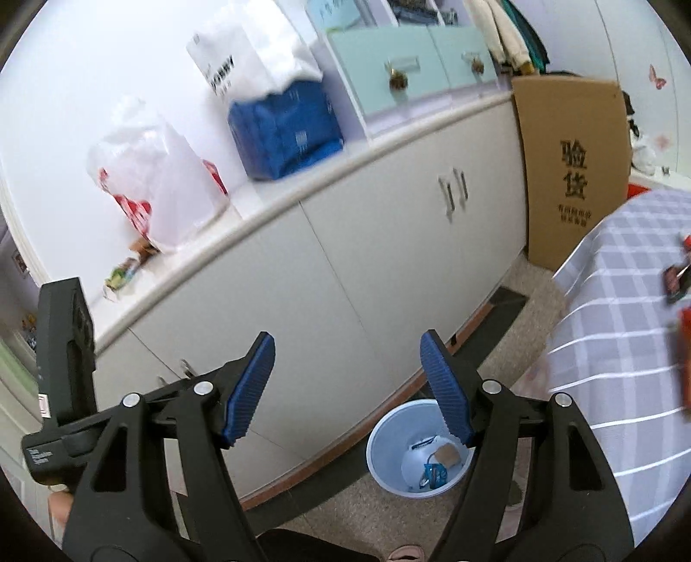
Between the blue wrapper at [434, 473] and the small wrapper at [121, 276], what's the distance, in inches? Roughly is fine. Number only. 40
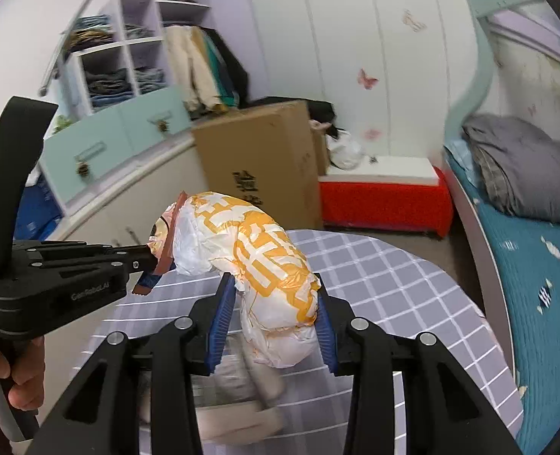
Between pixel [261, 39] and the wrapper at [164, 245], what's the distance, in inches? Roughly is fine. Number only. 61
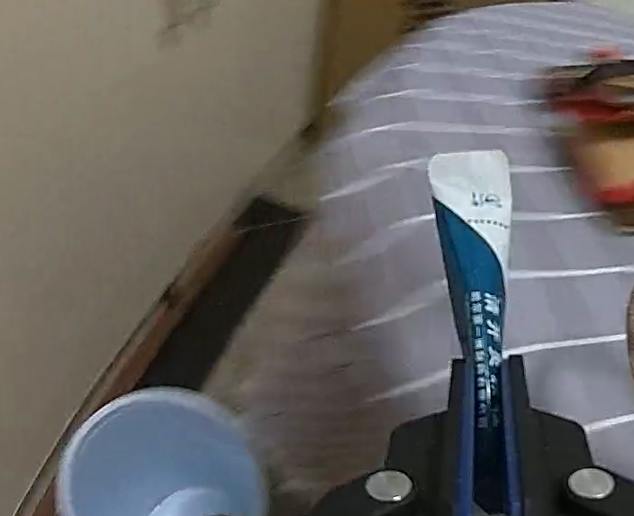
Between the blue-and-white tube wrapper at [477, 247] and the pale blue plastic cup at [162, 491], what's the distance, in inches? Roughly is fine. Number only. 32
